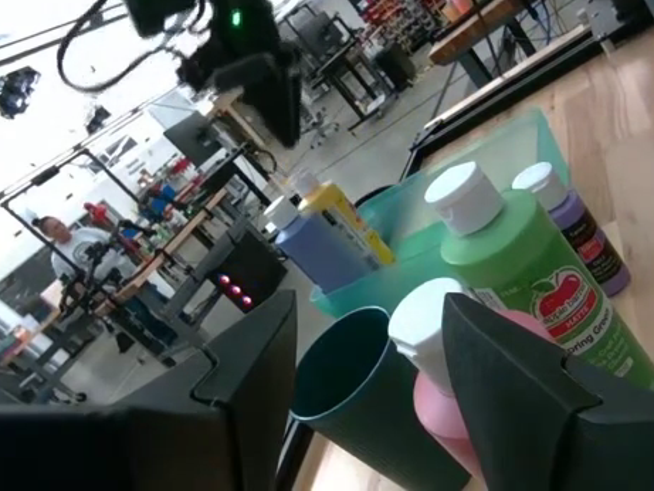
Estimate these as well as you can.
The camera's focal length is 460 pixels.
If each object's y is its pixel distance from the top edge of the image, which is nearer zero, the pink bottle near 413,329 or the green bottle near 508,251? the green bottle
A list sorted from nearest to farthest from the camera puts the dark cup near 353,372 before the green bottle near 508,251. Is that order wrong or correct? wrong
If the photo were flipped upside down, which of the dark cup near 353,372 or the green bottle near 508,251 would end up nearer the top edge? the dark cup
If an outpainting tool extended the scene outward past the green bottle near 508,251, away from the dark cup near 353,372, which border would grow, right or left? right
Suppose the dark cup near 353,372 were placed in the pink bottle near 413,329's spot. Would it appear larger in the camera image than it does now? yes
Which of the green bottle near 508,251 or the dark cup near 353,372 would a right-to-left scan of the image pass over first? the green bottle
